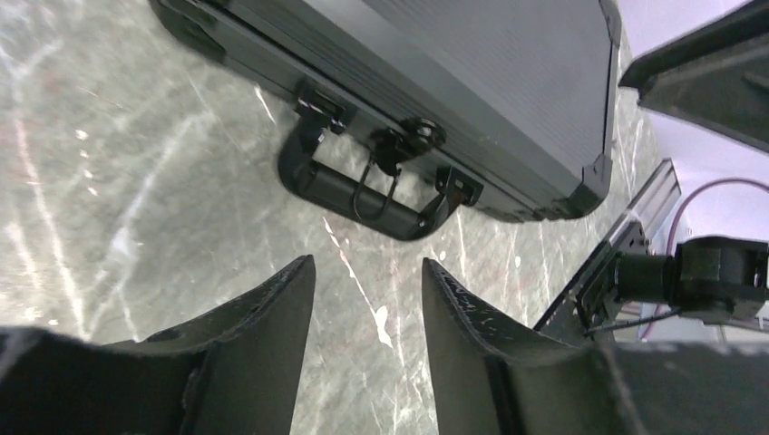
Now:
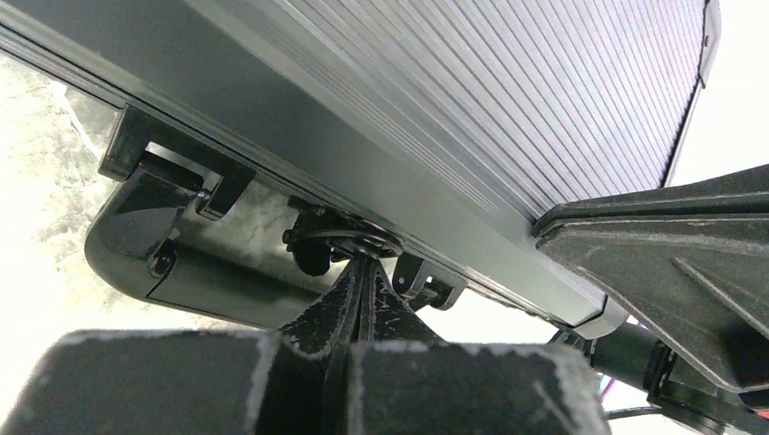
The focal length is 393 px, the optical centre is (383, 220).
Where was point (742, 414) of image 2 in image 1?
[742, 287]
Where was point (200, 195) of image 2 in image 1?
[332, 121]
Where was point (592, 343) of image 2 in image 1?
[615, 274]
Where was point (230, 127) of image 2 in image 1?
[363, 58]
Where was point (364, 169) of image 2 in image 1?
[413, 73]
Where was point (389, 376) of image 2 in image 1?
on the gripper
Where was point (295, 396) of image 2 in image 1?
on the gripper
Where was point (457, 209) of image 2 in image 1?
[458, 95]
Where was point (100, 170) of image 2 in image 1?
[294, 109]
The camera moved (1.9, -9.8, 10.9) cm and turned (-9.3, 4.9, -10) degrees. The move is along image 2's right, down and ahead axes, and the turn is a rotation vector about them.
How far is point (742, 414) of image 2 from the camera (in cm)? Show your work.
Match in image 1: (742, 287)
Lens distortion: small
Without the rotation = (742, 287) rotated by (9.3, -4.9, 10) degrees = (667, 273)
Disparity in y = 273 - 414 = -141 px
Pixels from centre = 273 - 220 = 53 px
Depth = (focal length * move down - pixels from centre * move ahead) / disparity = (393 * (-9.8) - 53 * 10.9) / (-141) = (-3851.4 - 577.7) / (-141) = -4429.1 / (-141) = 31.4 cm
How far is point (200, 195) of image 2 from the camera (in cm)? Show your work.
Match in image 1: (332, 121)
Lens distortion: small
Without the rotation = (332, 121) rotated by (9.3, -4.9, 10) degrees = (319, 37)
Disparity in y = 37 - 195 = -158 px
Pixels from centre = 37 - 220 = -183 px
Depth = (focal length * move down - pixels from centre * move ahead) / disparity = (393 * (-9.8) - (-183) * 10.9) / (-158) = (-3851.4 - (-1994.7)) / (-158) = -1856.7 / (-158) = 11.8 cm
